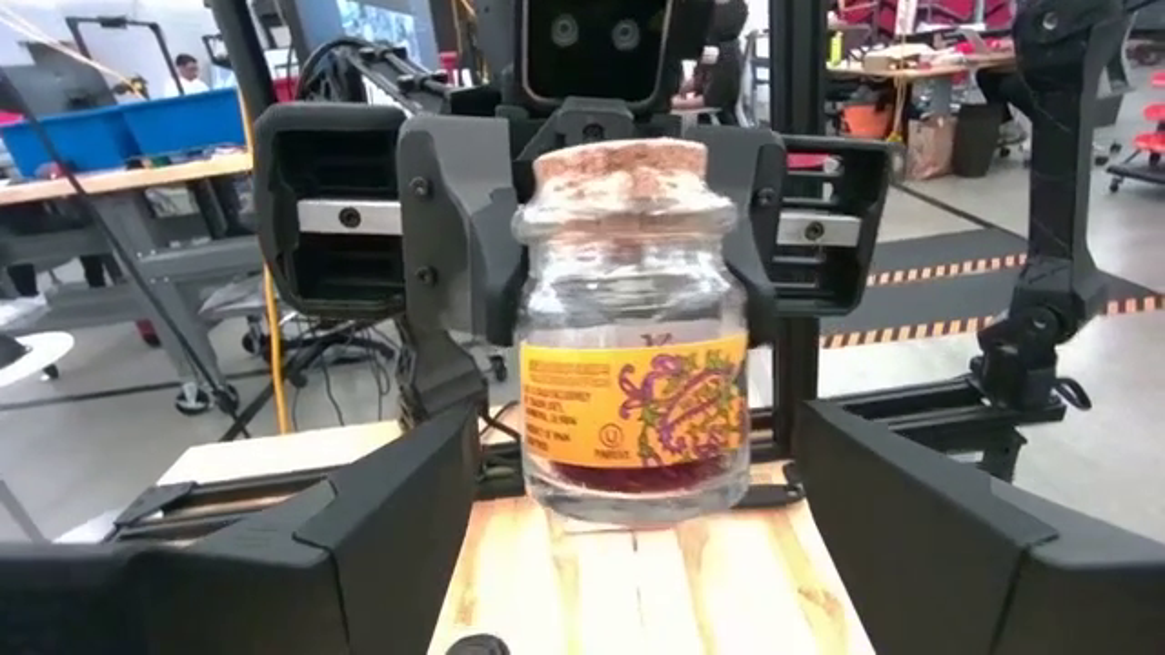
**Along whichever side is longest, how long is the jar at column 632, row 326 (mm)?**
About 59 mm.

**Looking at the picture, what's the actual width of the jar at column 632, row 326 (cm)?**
About 3.7 cm.

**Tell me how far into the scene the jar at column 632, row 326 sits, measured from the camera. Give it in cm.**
About 8.7 cm.

